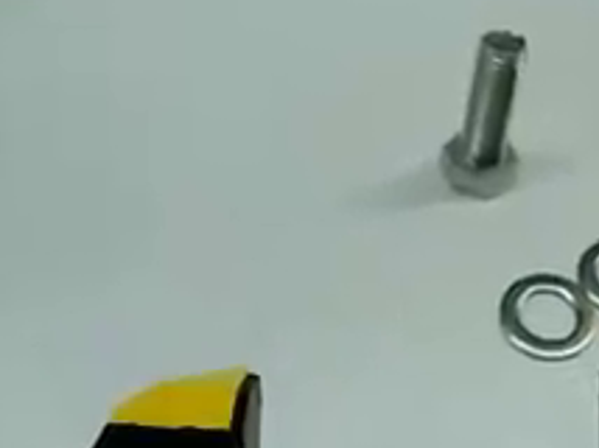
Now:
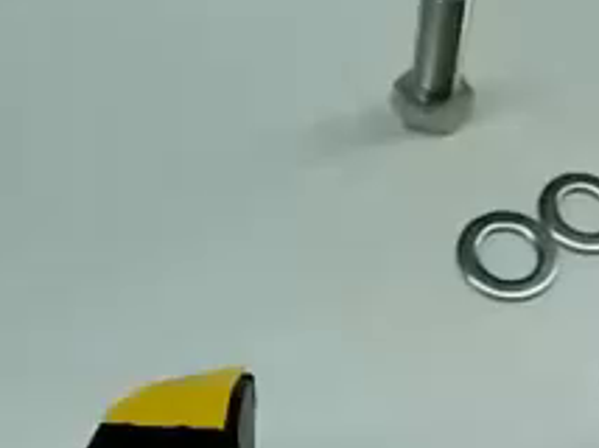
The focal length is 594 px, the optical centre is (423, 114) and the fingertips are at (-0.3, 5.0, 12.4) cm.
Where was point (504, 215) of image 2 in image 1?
[546, 277]
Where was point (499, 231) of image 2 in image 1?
[540, 292]
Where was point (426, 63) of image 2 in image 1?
[476, 128]
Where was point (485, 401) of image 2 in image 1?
out of view
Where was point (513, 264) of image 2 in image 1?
[553, 325]
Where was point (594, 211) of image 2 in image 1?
out of view
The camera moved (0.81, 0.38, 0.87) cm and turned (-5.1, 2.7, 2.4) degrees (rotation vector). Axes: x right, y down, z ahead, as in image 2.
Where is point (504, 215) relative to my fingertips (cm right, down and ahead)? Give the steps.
In image 1: (546, 277)
Lens distortion: too large to triangulate
Depth ≈ 21.7 cm
Right of the camera = (x − centre x) × depth / focal length = (504 − 423) × 21.7 / 594 = 3.0 cm
Down from the camera = (y − centre y) × depth / focal length = (215 − 114) × 21.7 / 594 = 3.7 cm
From the fingertips = (right, down, depth) − fingertips = (3.0, 3.7, 21.7) − (-0.3, 5.0, 12.4) = (3.3, -1.3, 9.3) cm
If I closed now, would that point be between the fingertips? no
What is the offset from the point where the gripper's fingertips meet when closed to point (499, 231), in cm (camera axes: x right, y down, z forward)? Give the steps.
In image 1: (540, 292)
Lens distortion: too large to triangulate
Depth ≈ 21.3 cm
Right of the camera = (x − centre x) × depth / focal length = (499 − 423) × 21.3 / 594 = 2.7 cm
Down from the camera = (y − centre y) × depth / focal length = (231 − 114) × 21.3 / 594 = 4.2 cm
From the fingertips = (right, down, depth) − fingertips = (2.7, 4.2, 21.3) − (-0.3, 5.0, 12.4) = (3.0, -0.8, 8.9) cm
If I closed now, would that point be between the fingertips? no
